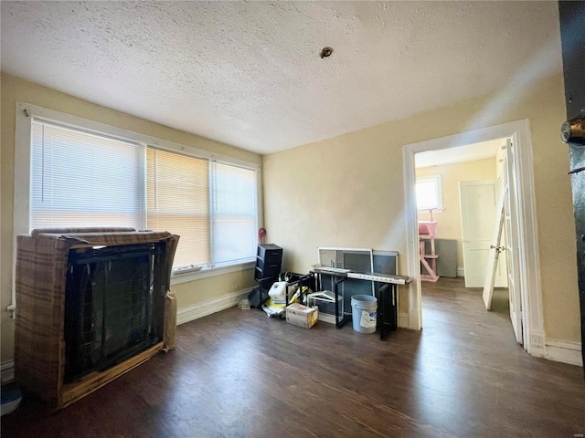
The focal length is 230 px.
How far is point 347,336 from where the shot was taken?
8.14ft

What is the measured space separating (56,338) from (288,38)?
8.19 feet

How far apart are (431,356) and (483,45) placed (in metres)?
2.47

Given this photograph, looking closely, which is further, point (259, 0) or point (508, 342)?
point (508, 342)

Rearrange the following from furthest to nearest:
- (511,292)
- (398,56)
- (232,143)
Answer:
(232,143)
(511,292)
(398,56)

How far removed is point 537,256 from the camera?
2023mm

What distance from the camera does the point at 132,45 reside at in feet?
5.16

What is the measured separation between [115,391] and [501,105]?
4.04m

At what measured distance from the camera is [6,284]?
1842mm

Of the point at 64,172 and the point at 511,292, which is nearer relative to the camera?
the point at 64,172

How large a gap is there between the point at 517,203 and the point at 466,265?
2.48m

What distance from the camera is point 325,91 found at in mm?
2154

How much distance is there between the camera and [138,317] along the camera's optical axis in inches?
81.7

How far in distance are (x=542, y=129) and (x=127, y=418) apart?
3.82 metres

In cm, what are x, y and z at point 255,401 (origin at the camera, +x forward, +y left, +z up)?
(158, 25, -124)

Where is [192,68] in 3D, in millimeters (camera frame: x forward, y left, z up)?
(1824, 782, 1174)

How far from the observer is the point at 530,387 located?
164 centimetres

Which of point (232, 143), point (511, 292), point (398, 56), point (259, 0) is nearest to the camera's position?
point (259, 0)

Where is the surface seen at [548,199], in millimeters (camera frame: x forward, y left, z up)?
(1985, -2179, 167)

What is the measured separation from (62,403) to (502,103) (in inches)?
167

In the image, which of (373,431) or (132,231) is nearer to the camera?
(373,431)

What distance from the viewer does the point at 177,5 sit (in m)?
1.30

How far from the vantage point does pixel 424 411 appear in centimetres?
146
